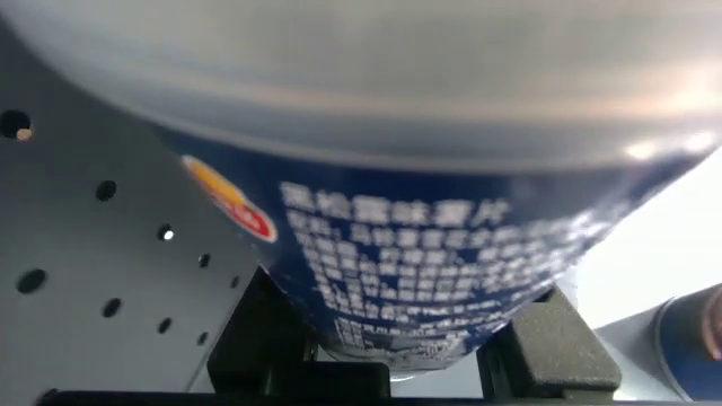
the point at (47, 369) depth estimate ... 0.09 m
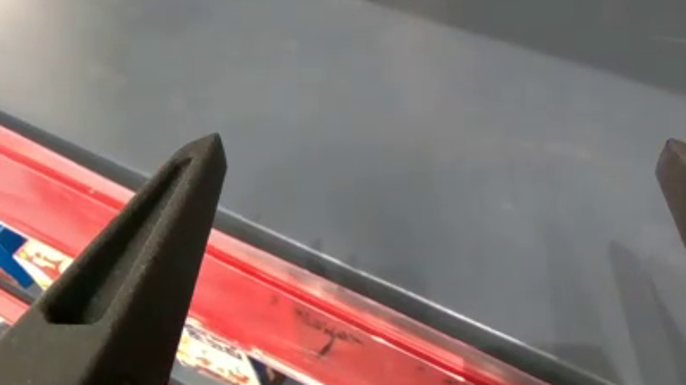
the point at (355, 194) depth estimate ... 0.19 m
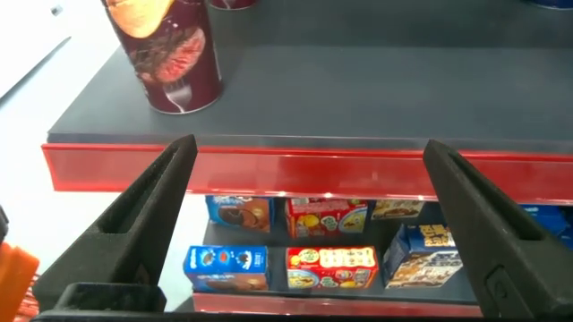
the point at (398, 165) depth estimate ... 0.21 m
